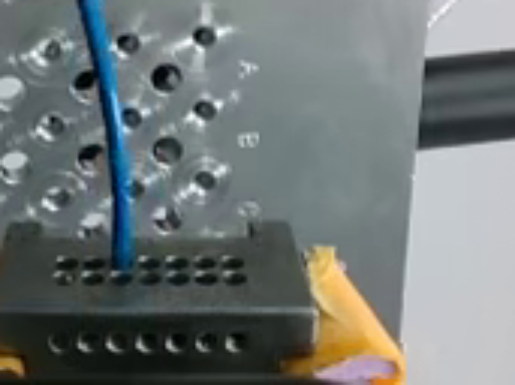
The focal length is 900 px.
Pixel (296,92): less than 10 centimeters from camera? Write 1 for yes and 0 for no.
0

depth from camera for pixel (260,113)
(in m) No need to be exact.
It's roughly 0.24 meters from the lens.

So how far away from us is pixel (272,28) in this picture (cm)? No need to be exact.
I'd say 24 centimeters.

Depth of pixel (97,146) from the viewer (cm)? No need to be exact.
The camera is 23 centimeters from pixel (97,146).

